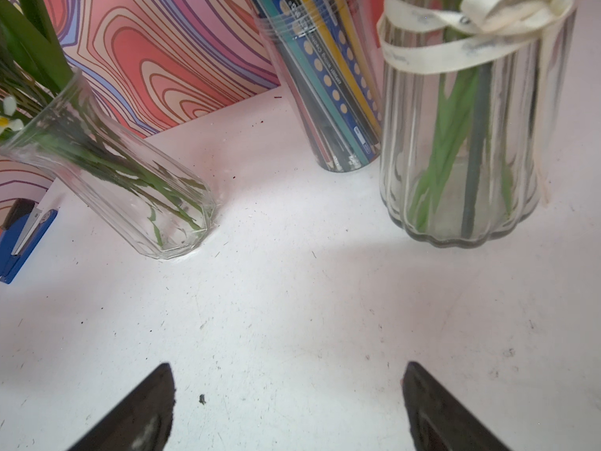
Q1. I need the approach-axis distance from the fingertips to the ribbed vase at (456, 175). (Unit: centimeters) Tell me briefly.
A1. Close to 8.6 centimetres.

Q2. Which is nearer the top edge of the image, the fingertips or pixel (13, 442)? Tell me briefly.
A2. The fingertips are closer to the top edge than pixel (13, 442).

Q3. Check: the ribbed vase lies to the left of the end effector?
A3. no

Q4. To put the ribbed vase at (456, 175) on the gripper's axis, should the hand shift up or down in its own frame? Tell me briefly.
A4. Move the gripper up.

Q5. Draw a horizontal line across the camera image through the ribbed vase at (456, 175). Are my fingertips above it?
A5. No.

